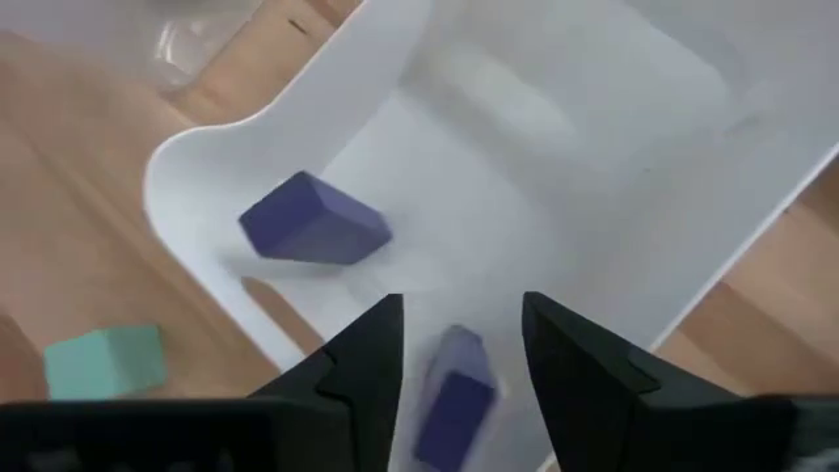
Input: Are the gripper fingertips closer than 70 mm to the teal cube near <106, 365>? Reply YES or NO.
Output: NO.
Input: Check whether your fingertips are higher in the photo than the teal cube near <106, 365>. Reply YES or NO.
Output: YES.
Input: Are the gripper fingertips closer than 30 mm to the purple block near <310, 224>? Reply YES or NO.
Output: NO.
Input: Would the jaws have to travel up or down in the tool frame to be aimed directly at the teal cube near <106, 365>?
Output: Down.
